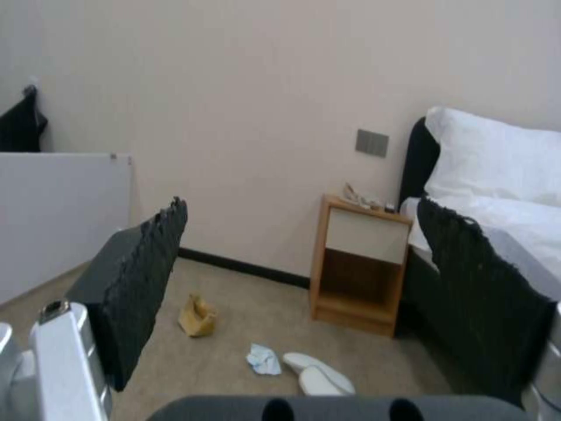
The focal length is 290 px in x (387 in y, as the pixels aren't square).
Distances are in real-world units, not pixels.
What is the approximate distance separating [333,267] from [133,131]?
125.4cm

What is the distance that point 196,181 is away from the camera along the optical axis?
1.610m

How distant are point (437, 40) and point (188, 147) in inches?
54.99

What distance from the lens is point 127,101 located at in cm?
157.3

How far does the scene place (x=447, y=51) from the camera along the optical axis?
146.5 cm

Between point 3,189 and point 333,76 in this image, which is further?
point 333,76

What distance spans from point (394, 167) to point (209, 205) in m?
1.054

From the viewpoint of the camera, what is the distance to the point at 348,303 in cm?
142.0

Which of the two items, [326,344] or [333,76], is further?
[333,76]

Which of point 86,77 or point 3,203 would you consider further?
point 86,77

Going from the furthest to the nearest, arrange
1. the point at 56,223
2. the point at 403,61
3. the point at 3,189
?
the point at 403,61 > the point at 56,223 > the point at 3,189

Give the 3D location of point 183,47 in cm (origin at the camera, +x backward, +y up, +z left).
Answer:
(-152.7, 66.0, 53.2)

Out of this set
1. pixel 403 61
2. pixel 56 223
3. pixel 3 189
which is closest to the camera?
pixel 3 189

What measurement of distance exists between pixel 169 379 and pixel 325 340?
25.32 inches

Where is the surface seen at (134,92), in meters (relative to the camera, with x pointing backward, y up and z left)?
(-1.566, 0.490, 0.816)

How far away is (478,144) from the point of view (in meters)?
1.320

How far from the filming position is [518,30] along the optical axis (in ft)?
4.657

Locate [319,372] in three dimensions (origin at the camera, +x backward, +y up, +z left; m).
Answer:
(-0.934, -0.402, -0.126)

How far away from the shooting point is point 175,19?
4.953 feet

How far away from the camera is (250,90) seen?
5.063 ft

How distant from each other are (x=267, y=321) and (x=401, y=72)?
1179 mm

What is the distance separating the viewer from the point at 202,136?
62.23 inches

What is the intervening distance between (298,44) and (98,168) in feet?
3.609
